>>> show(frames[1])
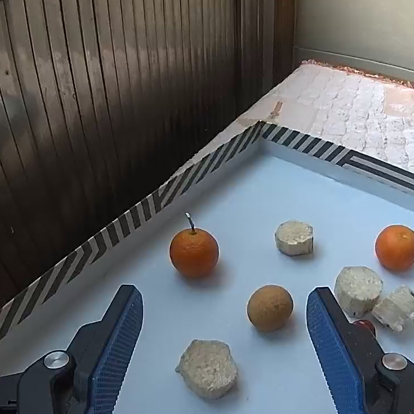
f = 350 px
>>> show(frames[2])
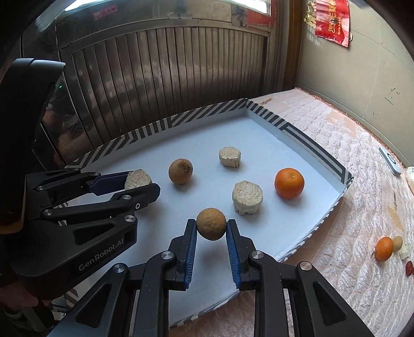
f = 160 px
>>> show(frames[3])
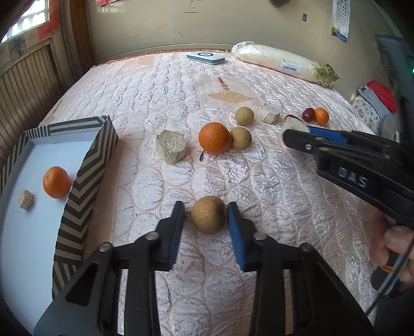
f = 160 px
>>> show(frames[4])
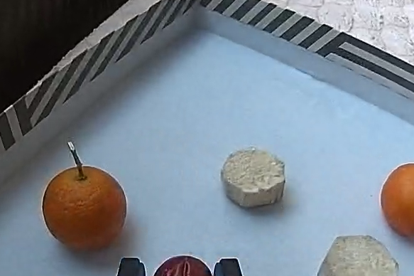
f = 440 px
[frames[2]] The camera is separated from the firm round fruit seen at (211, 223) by one hundred ten millimetres.
